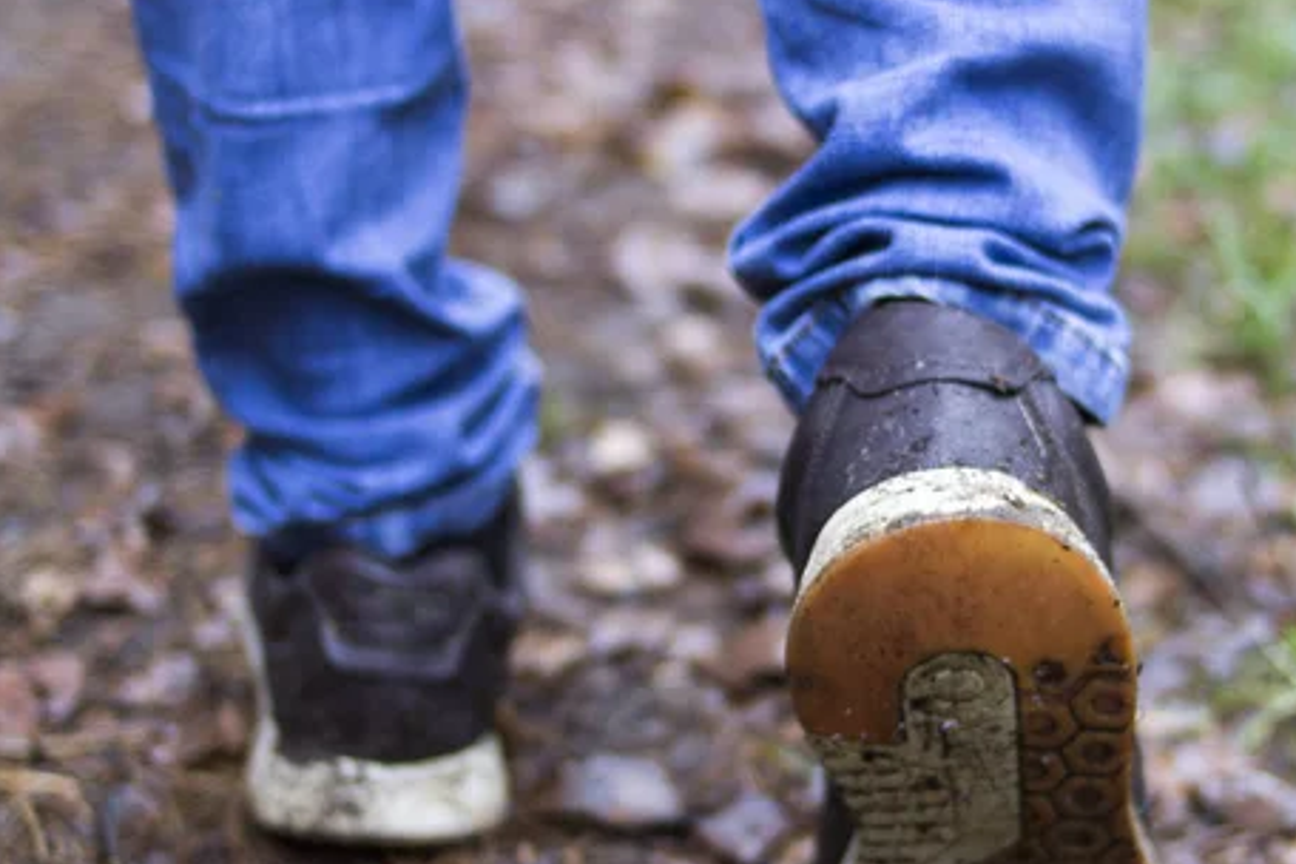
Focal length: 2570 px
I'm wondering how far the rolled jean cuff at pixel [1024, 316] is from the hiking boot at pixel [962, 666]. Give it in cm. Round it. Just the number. 10
